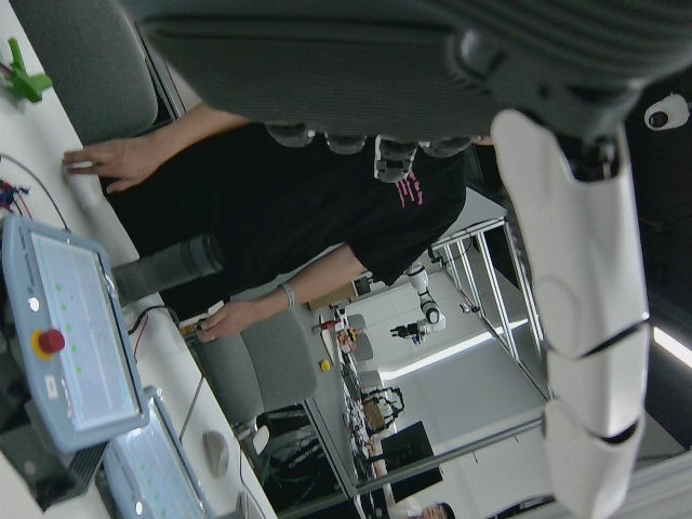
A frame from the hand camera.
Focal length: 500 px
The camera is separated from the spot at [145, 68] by 124 centimetres.
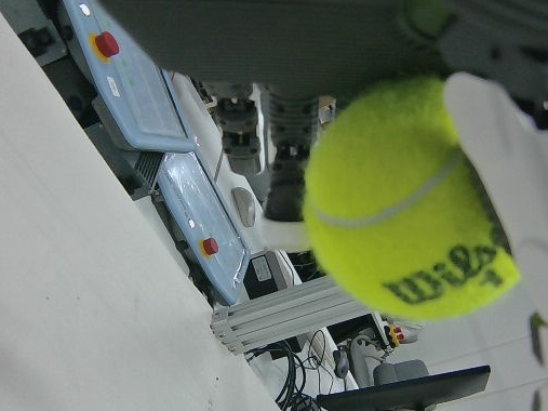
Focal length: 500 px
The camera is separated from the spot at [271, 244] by 19 centimetres.
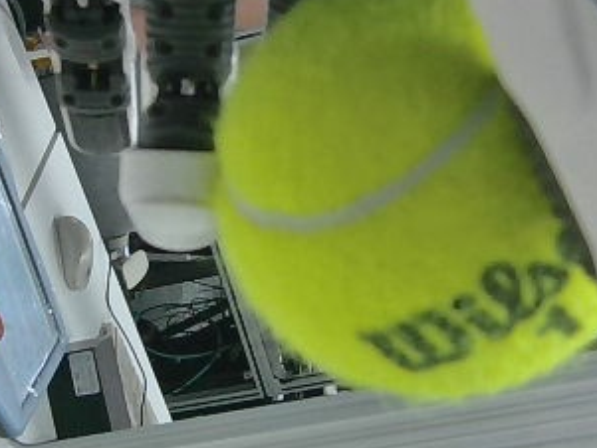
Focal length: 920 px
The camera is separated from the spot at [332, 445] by 63 centimetres.
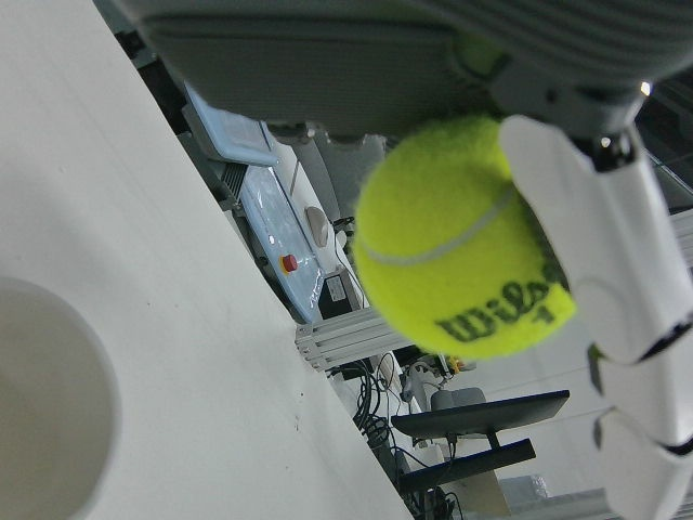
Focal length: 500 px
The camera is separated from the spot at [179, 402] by 40 centimetres.
